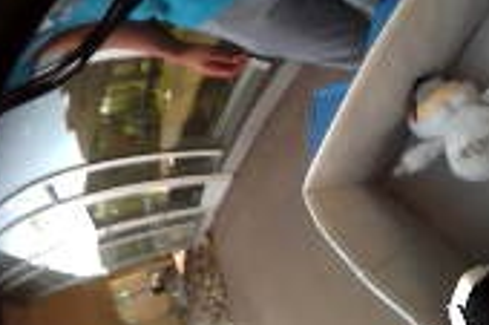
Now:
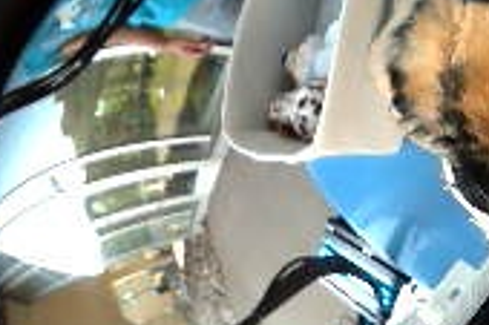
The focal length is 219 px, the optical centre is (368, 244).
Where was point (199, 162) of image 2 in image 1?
[208, 176]
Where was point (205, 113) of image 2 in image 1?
[215, 125]
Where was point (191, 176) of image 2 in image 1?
[197, 190]
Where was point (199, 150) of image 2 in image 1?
[208, 164]
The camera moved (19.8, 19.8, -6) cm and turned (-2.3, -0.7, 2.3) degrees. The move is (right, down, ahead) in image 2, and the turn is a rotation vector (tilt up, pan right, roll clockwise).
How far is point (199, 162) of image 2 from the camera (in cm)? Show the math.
In image 1: (208, 176)
Lens distortion: too large to triangulate
Depth by eye ≈ 220.6 cm
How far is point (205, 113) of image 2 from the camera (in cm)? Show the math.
In image 1: (215, 125)
Lens distortion: too large to triangulate
Depth by eye ≈ 182.5 cm
